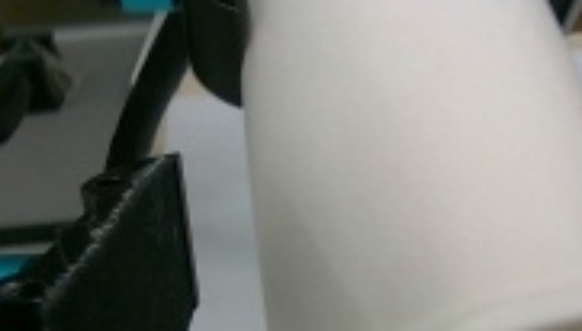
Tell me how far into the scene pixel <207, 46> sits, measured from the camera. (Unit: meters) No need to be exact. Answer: The camera is separated from pixel <207, 46> by 0.13 m.
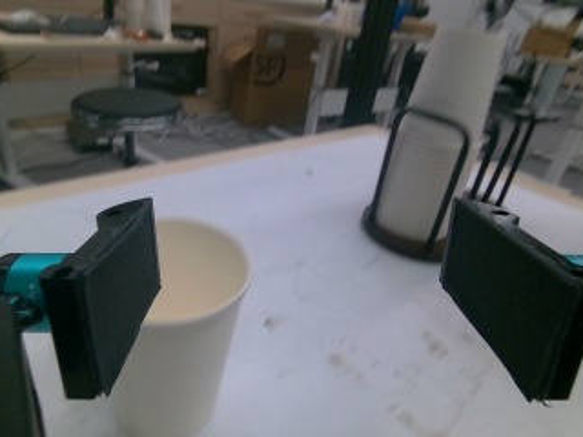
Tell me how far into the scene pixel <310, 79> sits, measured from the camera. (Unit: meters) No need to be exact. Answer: The camera is separated from pixel <310, 79> by 2.76 m.
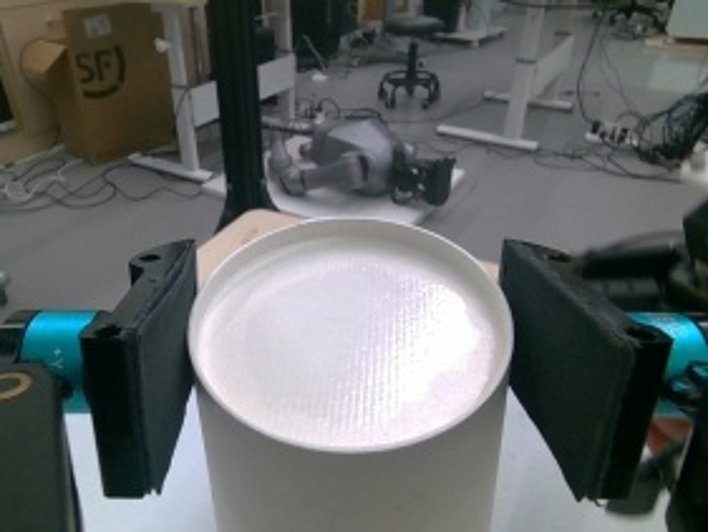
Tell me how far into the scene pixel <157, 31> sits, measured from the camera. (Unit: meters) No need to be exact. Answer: The camera is separated from pixel <157, 31> by 2.37 m.
